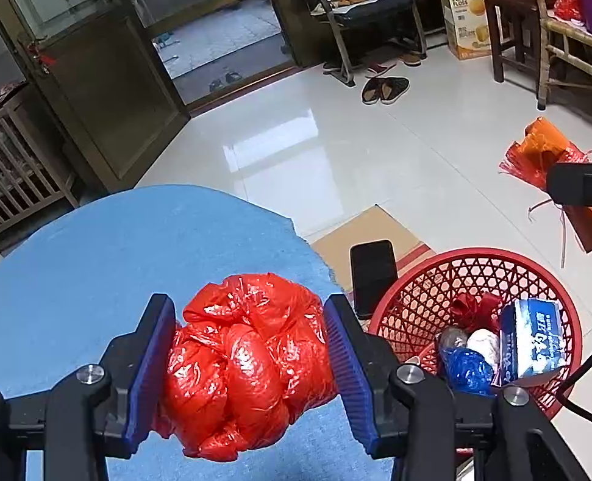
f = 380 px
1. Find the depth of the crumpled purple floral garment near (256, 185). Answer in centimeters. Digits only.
Not in view.
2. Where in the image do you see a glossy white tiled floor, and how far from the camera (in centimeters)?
(367, 154), 161 centimeters
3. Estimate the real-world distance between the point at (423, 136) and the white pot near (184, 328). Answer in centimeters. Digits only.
Not in the image.
